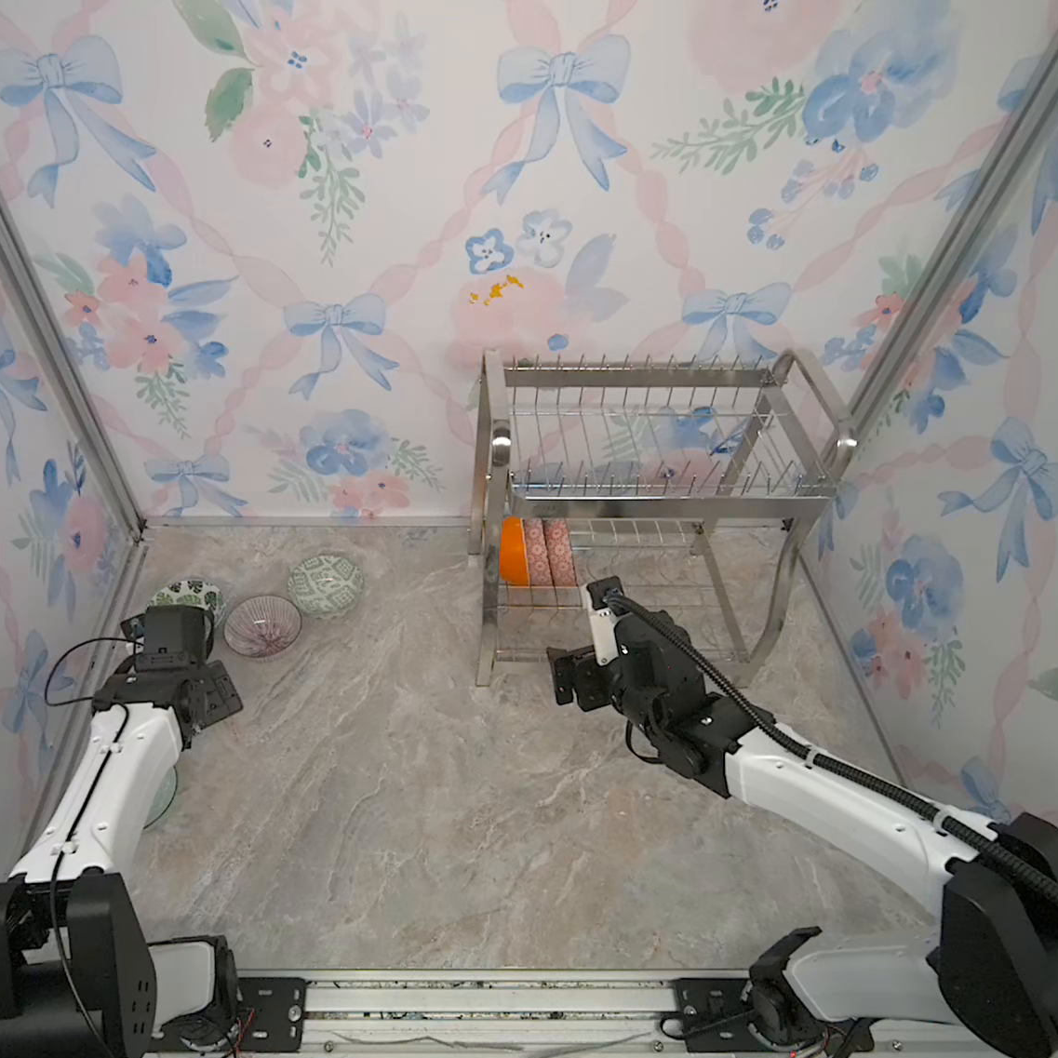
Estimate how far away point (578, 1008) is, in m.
0.774
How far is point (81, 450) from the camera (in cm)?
109.6
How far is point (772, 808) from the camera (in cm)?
57.0
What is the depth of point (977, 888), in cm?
42.4
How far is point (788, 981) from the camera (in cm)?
64.4
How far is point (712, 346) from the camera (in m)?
1.015
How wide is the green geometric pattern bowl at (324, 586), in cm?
11.3
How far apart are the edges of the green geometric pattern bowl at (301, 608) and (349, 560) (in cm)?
10.8
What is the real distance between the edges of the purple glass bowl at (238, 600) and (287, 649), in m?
0.105
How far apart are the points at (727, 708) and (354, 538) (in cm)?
73.3
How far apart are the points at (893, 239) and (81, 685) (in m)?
1.299
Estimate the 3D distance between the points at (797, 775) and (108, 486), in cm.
108.7
